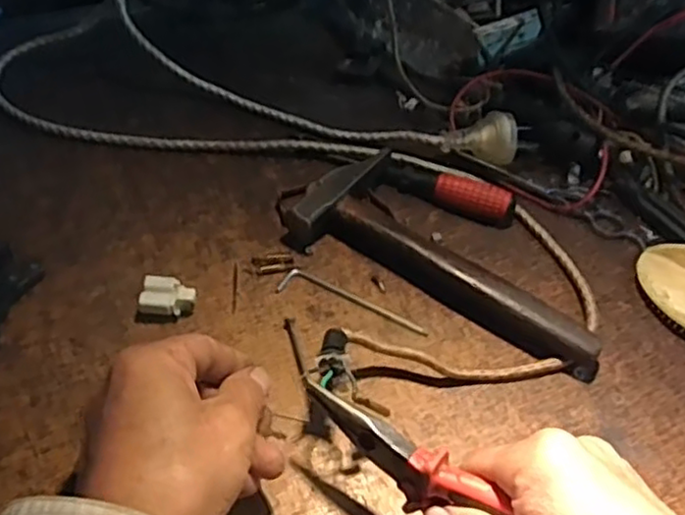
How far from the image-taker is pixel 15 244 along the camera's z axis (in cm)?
43.8

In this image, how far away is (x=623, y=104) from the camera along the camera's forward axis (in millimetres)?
579

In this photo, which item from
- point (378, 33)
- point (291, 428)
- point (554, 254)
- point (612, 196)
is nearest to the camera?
point (291, 428)

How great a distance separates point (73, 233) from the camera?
45.2cm

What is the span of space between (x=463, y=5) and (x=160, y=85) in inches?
11.11

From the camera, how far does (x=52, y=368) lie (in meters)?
0.38

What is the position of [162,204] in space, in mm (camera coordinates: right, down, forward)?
(-125, -36, 477)

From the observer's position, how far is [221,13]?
2.175 ft

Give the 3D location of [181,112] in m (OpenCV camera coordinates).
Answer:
(-0.127, -0.114, 0.542)

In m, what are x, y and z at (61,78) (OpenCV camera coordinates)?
(-0.236, -0.150, 0.577)

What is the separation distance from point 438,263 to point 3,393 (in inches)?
10.21

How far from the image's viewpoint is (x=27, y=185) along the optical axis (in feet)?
1.55

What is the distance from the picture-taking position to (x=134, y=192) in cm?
48.2

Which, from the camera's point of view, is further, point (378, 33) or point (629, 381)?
point (378, 33)

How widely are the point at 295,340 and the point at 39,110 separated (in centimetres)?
28.6

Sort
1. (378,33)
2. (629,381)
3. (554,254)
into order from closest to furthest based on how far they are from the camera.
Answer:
(629,381)
(554,254)
(378,33)

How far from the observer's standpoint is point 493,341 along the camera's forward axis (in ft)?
1.40

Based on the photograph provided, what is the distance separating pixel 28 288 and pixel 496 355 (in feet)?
0.93

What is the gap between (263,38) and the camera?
629 millimetres

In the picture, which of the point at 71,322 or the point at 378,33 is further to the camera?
the point at 378,33

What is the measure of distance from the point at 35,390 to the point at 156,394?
0.12 m

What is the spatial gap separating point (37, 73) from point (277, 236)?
28.5cm

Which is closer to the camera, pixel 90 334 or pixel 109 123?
pixel 90 334
